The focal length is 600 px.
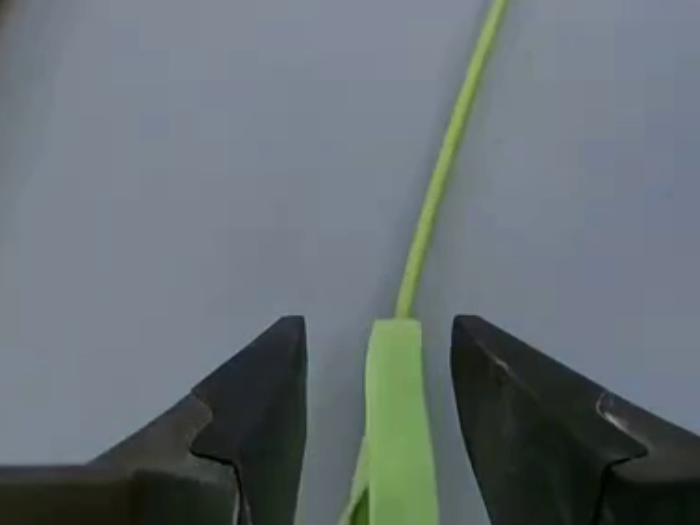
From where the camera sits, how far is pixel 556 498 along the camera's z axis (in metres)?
0.070

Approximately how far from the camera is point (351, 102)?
0.619ft

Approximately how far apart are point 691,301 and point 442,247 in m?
0.073

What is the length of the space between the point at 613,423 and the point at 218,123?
151 mm

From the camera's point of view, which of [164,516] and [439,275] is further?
[439,275]

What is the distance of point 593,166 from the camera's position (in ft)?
0.610

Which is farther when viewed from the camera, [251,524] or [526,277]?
[526,277]

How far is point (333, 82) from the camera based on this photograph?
190mm

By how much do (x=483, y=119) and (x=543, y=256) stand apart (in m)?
0.046

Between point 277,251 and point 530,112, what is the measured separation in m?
0.090

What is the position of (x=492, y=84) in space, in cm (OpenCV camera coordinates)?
(4.5, -5.7, 19.1)

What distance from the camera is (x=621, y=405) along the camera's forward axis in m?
0.073

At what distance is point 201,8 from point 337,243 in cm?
9.3

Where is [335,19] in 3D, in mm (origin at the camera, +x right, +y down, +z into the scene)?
(-5, -80, 195)

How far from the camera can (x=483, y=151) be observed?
18.6cm

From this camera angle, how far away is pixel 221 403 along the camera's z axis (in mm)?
72

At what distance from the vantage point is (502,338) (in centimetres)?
9.7

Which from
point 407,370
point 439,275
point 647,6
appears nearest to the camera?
point 407,370

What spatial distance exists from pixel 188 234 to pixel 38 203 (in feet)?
0.159

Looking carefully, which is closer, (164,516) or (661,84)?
(164,516)

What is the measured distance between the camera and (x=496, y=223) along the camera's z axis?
18.1 cm

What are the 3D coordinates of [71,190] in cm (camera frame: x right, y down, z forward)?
(-8.6, -2.2, 18.1)

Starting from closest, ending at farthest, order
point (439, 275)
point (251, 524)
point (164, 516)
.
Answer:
1. point (164, 516)
2. point (251, 524)
3. point (439, 275)
